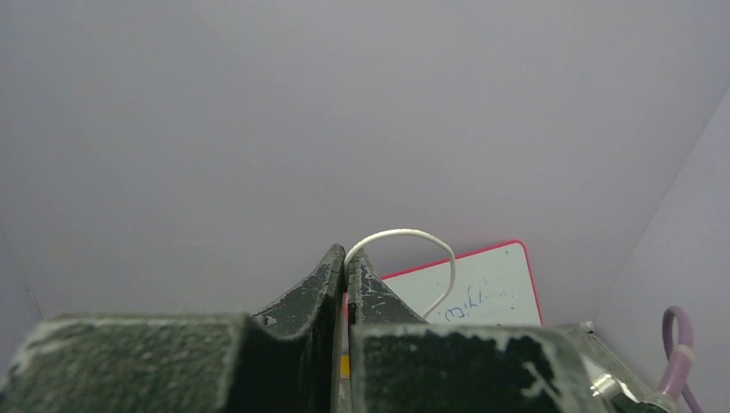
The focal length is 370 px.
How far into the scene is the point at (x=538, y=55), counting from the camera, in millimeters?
570
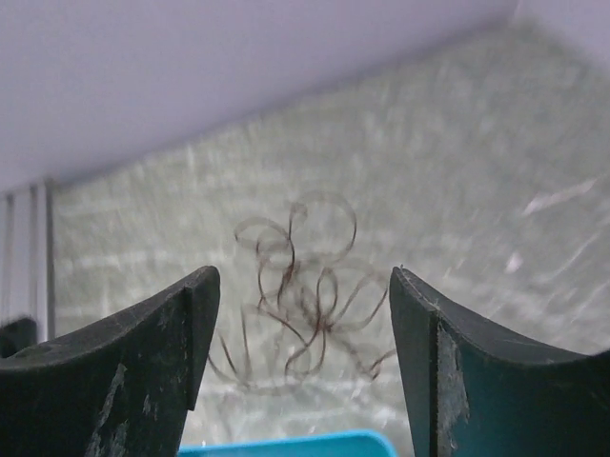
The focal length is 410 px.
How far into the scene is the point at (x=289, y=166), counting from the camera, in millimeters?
494
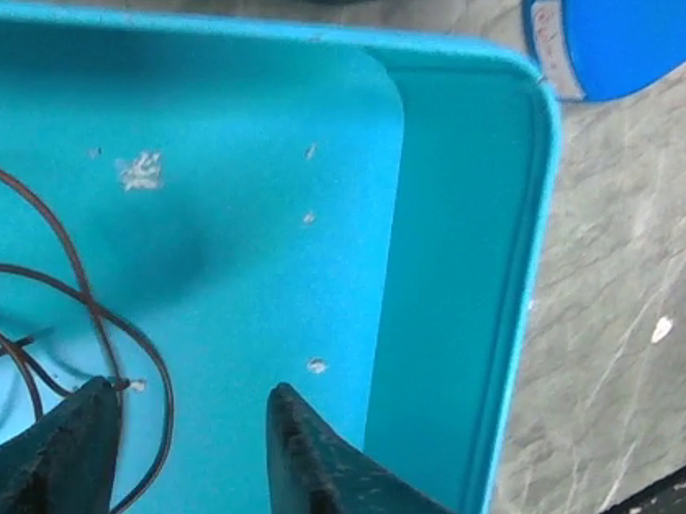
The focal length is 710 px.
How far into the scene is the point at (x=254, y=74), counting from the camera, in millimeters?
176
